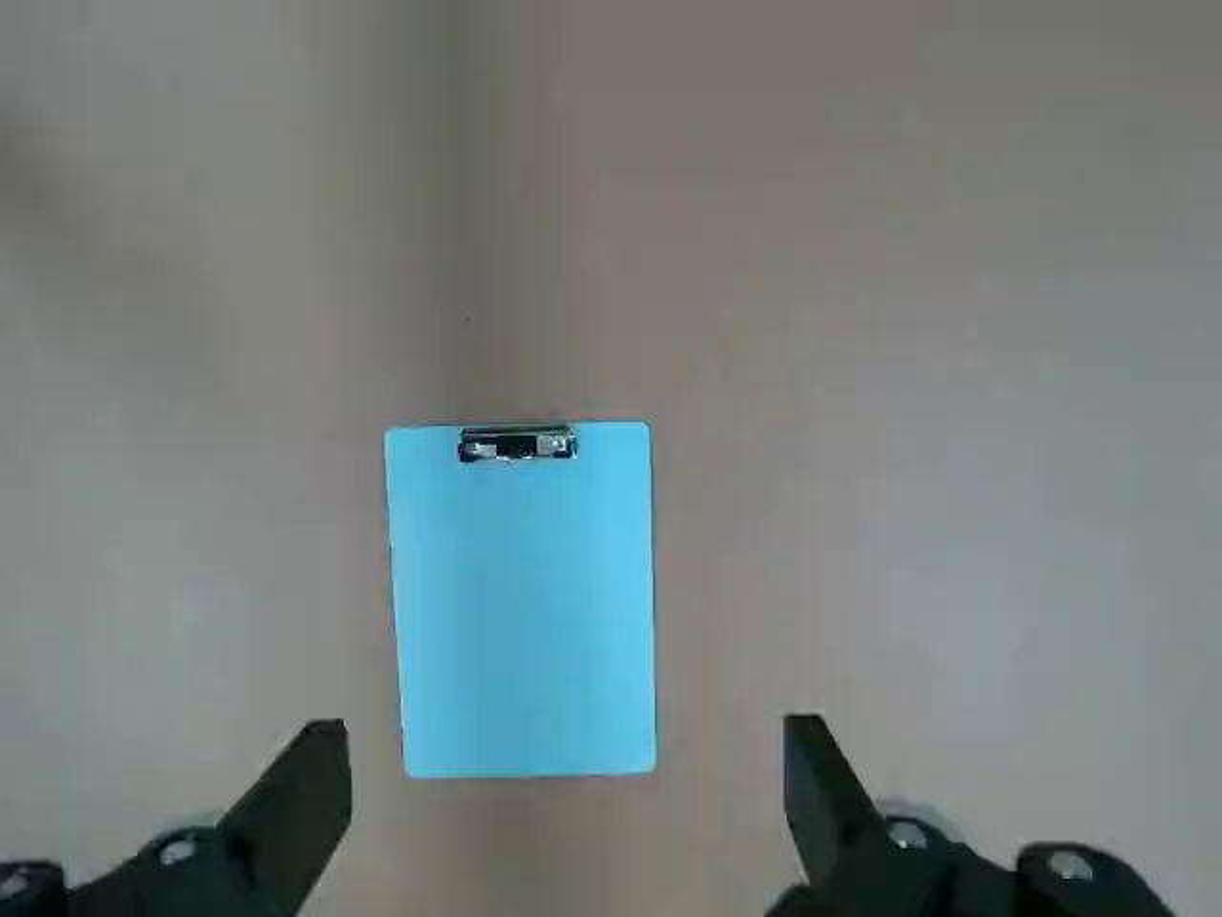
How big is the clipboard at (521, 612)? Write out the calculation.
Actual size ~ 30.7 cm
Edges: (517, 426), (526, 776)
Apparent size = sqrt((526 - 517)**2 + (776 - 426)**2) = 350 px
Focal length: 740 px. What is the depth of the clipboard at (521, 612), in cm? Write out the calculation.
Depth = focal length * actual size / apparent size = 740 * 30.7 / 350 = 64.9 cm
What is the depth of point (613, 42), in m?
0.588
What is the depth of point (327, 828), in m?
0.130
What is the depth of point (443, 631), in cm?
63.7
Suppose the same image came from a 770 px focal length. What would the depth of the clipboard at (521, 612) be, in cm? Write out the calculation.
Depth = focal length * actual size / apparent size = 770 * 30.7 / 350 = 67.5 cm
